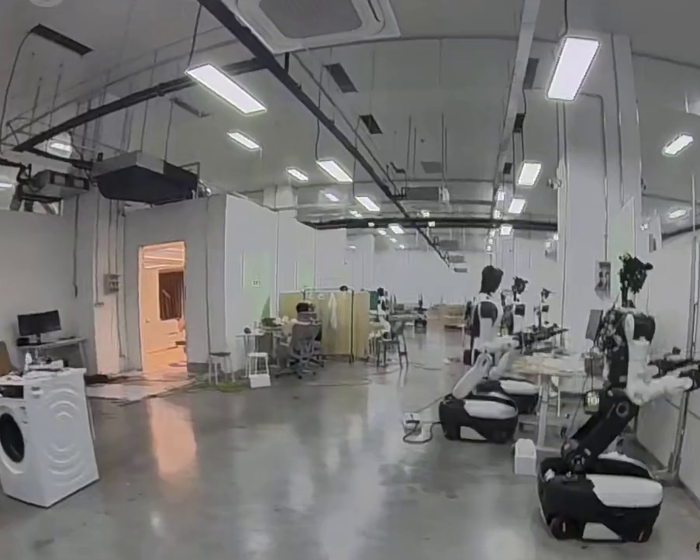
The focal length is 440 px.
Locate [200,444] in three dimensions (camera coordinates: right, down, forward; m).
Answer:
(-1.401, 1.409, 3.691)

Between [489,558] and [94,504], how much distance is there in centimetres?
253.1

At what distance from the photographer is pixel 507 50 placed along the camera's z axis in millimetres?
5712

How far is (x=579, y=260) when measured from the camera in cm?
523.1

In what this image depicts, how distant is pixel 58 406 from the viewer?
2.533m

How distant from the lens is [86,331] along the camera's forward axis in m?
6.926

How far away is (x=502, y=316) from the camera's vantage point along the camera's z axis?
3878mm

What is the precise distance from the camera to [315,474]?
3.023 meters

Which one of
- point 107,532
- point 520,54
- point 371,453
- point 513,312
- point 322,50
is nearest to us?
point 107,532

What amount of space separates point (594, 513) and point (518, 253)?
217.53 inches

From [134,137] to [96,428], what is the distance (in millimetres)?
4983

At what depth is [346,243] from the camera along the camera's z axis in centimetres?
767.4

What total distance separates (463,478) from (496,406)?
3.264 ft

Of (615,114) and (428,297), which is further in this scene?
(428,297)

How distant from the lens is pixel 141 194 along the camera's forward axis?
7.096 meters

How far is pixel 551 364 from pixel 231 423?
10.610 feet

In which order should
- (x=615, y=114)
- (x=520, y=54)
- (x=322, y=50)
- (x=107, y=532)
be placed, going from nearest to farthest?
(x=107, y=532)
(x=520, y=54)
(x=615, y=114)
(x=322, y=50)

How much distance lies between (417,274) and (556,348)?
3.455 metres

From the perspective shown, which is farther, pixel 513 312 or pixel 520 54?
pixel 520 54

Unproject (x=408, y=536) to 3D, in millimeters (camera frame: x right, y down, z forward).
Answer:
(288, 1368, 2076)

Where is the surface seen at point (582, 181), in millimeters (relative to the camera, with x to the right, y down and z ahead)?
(2994, -1461, 5335)

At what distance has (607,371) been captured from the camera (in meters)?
2.045

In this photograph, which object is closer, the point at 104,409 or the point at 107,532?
the point at 107,532
